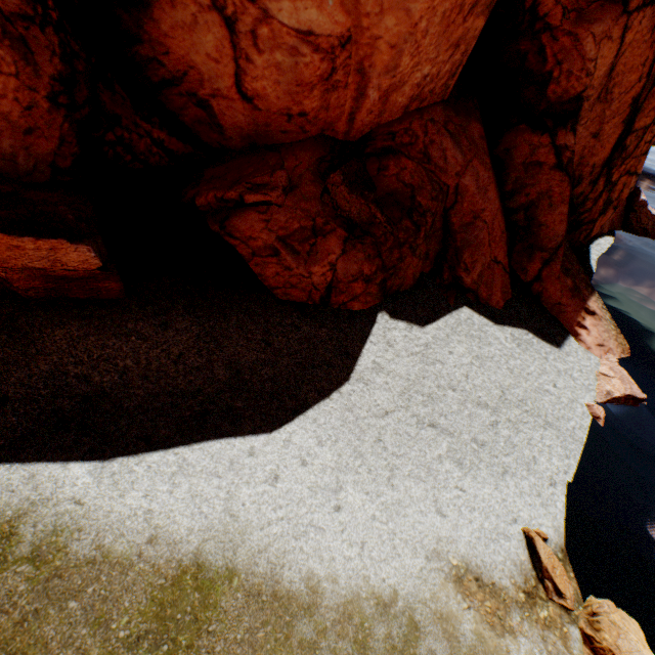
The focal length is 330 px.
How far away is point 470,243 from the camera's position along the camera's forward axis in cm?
1230

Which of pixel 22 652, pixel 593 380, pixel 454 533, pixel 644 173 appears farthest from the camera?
pixel 644 173

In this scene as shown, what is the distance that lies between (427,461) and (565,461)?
5.56 m

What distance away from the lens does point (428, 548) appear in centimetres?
720

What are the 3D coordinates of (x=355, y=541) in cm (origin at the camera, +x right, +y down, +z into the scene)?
(59, 446, 681)

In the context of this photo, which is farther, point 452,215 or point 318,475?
point 452,215

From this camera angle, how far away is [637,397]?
13.2 meters

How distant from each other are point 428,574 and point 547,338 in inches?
428

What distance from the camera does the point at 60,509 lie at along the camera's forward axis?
20.0 feet

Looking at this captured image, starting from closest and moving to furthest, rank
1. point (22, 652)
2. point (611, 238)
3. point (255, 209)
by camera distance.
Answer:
point (22, 652)
point (255, 209)
point (611, 238)

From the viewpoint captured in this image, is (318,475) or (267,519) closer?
(267,519)

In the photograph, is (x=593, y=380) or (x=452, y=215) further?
(x=593, y=380)

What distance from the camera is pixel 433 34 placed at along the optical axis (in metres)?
10.3

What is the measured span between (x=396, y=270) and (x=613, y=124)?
16.1m

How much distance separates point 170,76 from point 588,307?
19.6 m

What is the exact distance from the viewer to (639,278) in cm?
2234

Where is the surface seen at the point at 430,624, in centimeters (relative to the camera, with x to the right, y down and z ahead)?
(197, 570, 628)

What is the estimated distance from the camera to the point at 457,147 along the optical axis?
11953 mm

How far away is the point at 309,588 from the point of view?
20.0 ft

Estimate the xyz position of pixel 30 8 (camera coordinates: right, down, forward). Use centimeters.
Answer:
(-729, -782, 803)

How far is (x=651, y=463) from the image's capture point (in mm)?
11445

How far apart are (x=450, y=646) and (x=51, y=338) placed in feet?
33.7

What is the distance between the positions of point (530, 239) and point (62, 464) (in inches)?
712
